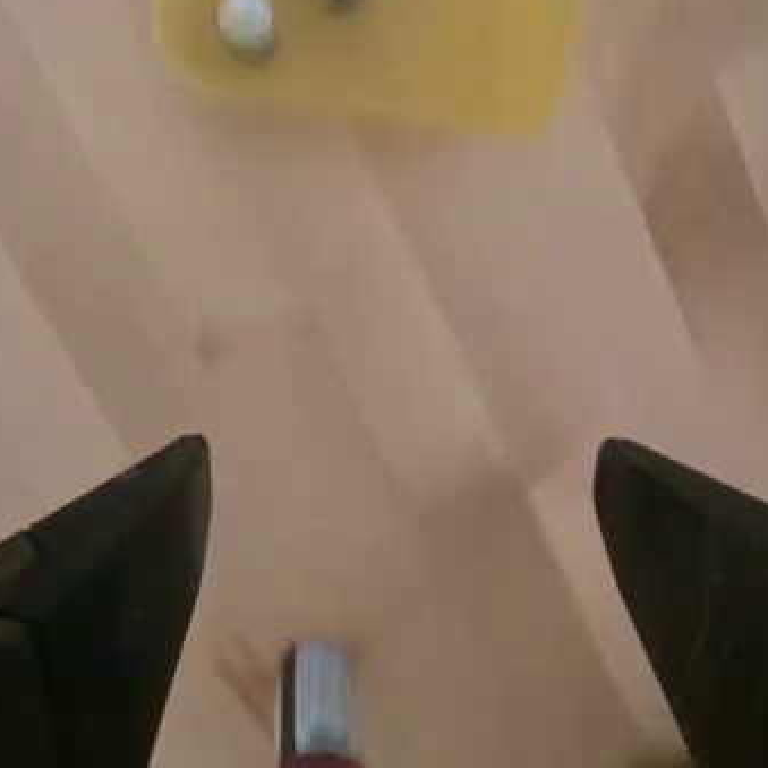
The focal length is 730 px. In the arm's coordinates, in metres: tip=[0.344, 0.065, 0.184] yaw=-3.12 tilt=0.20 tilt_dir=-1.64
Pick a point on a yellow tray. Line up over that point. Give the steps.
Yellow tray: at (445, 55)
Where the gripper would land: (367, 330)
Offset right in the image: about 0.029 m
Offset up in the image: about 0.106 m
Image right, in the arm's axes = (cos(yaw), sin(yaw)) = (cos(-3.12), sin(-3.12)) = (-1.000, -0.022)
Image up, in the arm's axes = (-sin(yaw), cos(yaw)) = (0.022, -1.000)
Move = offset right * image right + offset up * image up = 0.029 * (-1.000, -0.022) + 0.106 * (0.022, -1.000) = (-0.027, -0.107) m
Goal = tip + move = (0.344, 0.065) + (-0.027, -0.107) = (0.317, -0.042) m
Distance to move = sqrt((-0.027)^2 + (-0.107)^2) = 0.110 m
Lined up before the move (within 0.02 m)? 0.110 >= 0.02, so no
